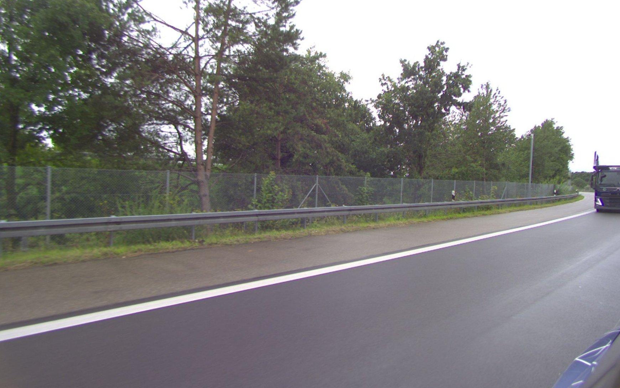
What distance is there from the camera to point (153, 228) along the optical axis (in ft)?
30.2

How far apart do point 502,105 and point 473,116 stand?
2672 millimetres

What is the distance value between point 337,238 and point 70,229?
6.62 metres

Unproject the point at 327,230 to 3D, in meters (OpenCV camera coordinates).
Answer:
(0.58, 1.16, 11.67)

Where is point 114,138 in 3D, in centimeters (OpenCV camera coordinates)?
(-720, -196, 1278)

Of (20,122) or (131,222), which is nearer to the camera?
(131,222)

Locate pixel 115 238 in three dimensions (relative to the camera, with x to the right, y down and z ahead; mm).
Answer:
(-5027, 1108, 9051)

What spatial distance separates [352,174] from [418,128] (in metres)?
5.73

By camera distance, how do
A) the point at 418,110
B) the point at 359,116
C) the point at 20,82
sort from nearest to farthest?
the point at 20,82
the point at 418,110
the point at 359,116

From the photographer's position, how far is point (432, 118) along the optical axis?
24.1 meters

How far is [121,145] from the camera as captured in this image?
481 inches

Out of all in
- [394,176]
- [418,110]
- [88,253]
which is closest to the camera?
[88,253]

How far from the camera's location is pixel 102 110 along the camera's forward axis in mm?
11264

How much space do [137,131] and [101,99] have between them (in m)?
2.32

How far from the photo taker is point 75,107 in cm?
1056

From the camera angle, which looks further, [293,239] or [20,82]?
[20,82]

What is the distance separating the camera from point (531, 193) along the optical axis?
31.5m

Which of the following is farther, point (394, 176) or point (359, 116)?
point (359, 116)

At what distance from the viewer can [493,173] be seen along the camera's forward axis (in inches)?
1436

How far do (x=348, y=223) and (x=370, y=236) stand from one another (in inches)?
102

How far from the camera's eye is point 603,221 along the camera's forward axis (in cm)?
1613

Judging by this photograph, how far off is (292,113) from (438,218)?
8.13 meters

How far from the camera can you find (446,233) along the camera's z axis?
38.0 feet
